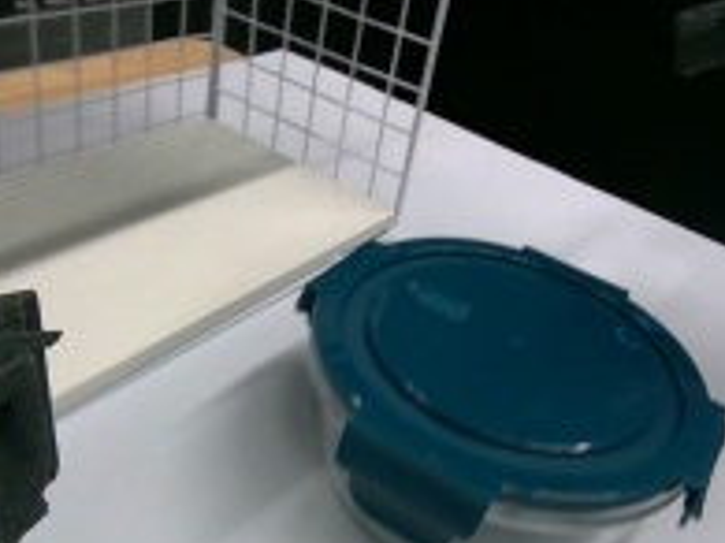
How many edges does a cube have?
A cube has 12 edges.
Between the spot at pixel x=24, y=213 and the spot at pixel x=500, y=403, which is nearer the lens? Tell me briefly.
The spot at pixel x=500, y=403, I think.
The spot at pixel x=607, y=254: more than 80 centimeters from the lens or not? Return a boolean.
False
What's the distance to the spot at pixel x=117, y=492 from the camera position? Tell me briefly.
29.0 centimeters, roughly.
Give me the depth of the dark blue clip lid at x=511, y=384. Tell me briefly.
Approximately 27.2 centimeters.
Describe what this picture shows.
A round clear container with a dark teal clip-on lid sits on a white surface beside a white platform with a wire grid around it.
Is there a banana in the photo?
No, there is no banana in the photo.
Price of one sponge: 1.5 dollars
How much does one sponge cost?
One sponge costs 1.5 dollars.
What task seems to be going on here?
Possibly moving a food container
